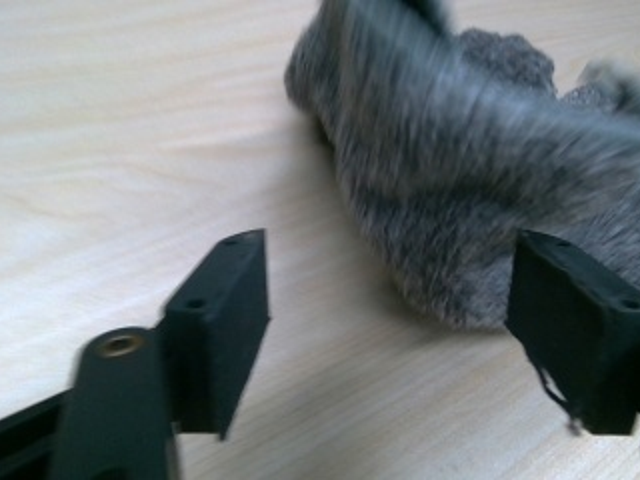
What depth would a depth sensor at the camera report for the point at (x=393, y=219)? No need to be exact. -> Depth: 0.13 m.
In this image, which is closer: the towel at (x=491, y=181) or the point at (x=333, y=307)? -> The towel at (x=491, y=181) is nearer.
How far is the point at (x=631, y=241) from where the picture was taken? No need to be exact. -> Roughly 0.15 m from the viewpoint.
Which is nearer to the camera, would you say: the point at (x=93, y=117) or the point at (x=489, y=445)? -> I'd say the point at (x=489, y=445).
Q: distance between the towel at (x=491, y=181) and the point at (x=29, y=87)? No need to be exact. -> Estimated: 0.18 m.
Distance between the point at (x=597, y=249) and the point at (x=93, y=117) please
No need to be exact. -> I'd say 0.20 m.
